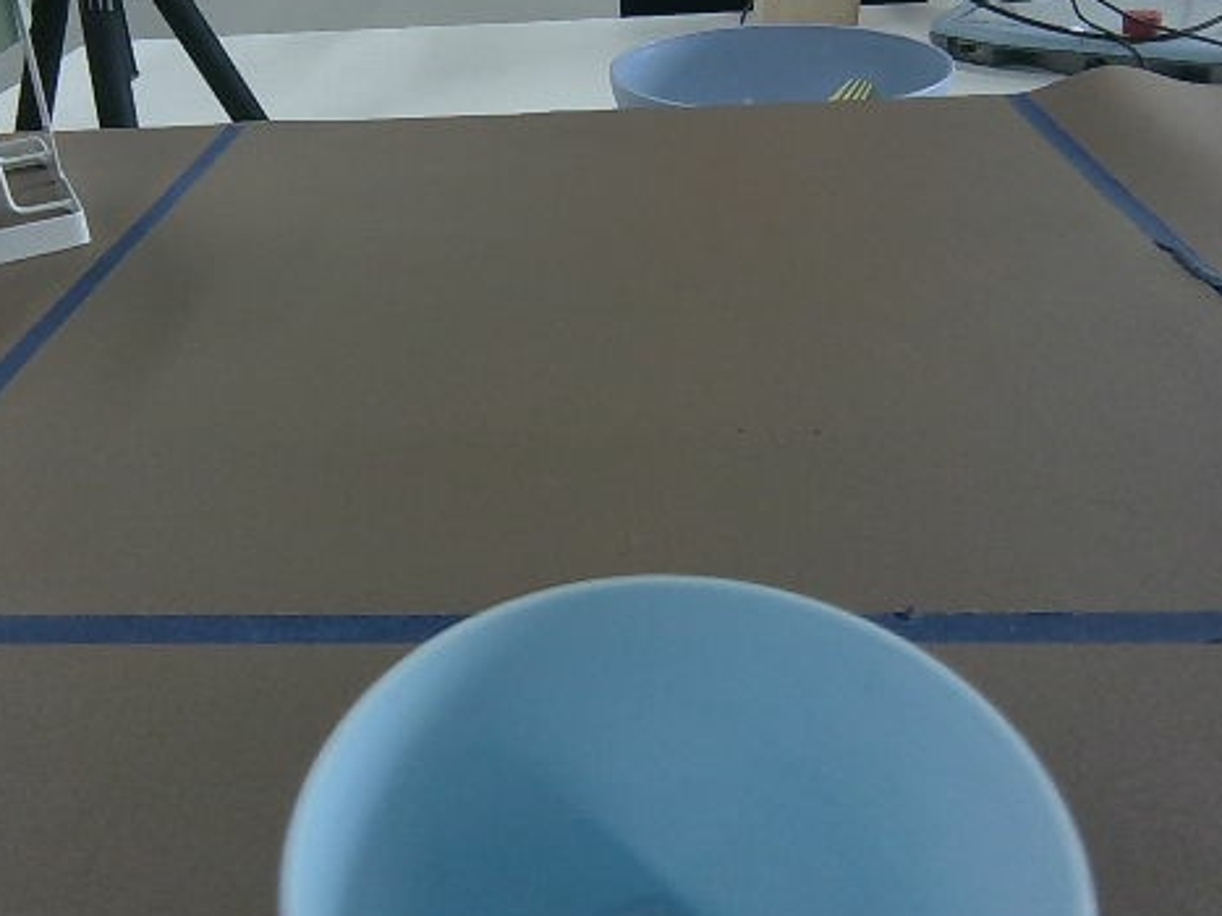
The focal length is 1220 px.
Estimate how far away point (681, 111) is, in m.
0.620
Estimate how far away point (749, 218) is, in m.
0.486
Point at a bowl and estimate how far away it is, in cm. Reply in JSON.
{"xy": [723, 66], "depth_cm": 78.8}
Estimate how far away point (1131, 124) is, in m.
0.557
